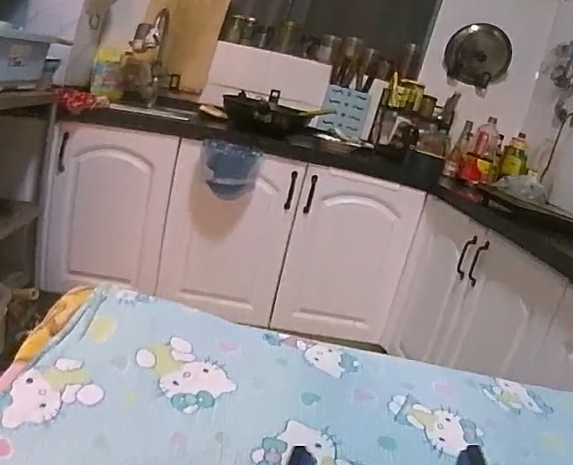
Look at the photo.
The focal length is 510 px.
- From where this photo was taken, how far away is pixel (350,149) (feet)? Tell me briefly.
- 5.9 ft.
- From where this photo was taken, how far away is pixel (482,211) (feet)? Tell me briefly.
- 4.1 ft.
- From where this photo was taken, how far away is pixel (213,247) (feet)? Tell me briefly.
- 5.4 ft.
- From where this photo was taken, how far away is pixel (145,348) (feet)? Tell me briefly.
- 1.8 ft.
